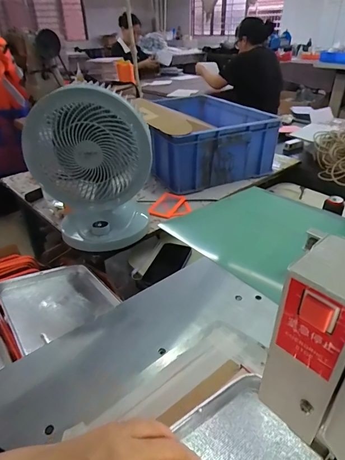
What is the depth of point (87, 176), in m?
0.579
